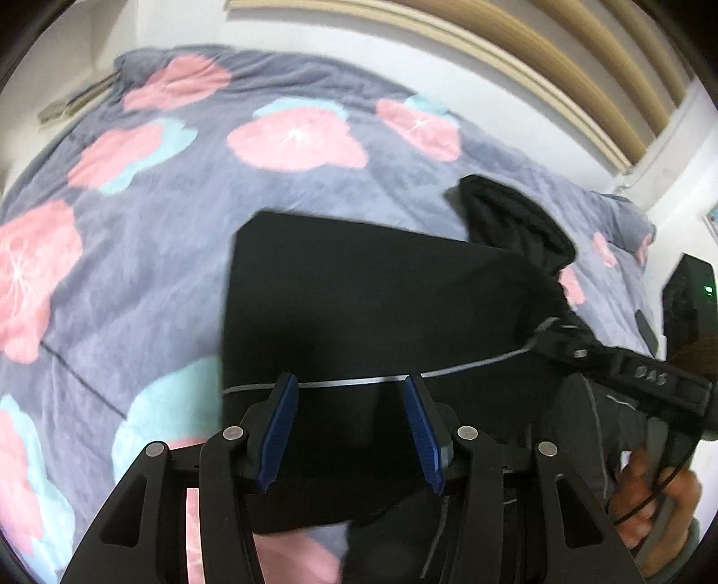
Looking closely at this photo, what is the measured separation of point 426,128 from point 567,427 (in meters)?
0.634

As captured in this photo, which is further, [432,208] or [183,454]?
[432,208]

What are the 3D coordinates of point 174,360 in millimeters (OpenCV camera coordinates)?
(-162, 47, 212)

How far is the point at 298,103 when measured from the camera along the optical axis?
1.456 ft

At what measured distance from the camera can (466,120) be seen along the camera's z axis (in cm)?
59.8

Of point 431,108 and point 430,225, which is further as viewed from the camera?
point 431,108

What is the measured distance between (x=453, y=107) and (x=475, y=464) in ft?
2.688

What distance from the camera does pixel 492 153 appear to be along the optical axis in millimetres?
552

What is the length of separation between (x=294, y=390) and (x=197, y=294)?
19.3cm

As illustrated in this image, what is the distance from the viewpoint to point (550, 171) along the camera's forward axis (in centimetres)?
62.2

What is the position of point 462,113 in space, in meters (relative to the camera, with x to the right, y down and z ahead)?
(0.303, -0.537, 0.595)

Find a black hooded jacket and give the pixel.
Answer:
[372, 297]

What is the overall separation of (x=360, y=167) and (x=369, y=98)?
11.41 inches

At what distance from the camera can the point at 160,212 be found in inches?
10.57

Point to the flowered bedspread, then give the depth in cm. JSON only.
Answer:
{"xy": [147, 216], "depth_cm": 26.0}

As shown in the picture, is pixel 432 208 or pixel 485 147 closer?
pixel 432 208

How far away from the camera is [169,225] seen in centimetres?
26.5

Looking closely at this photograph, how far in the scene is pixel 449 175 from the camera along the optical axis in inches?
18.64

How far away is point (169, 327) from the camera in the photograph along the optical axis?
0.729 ft
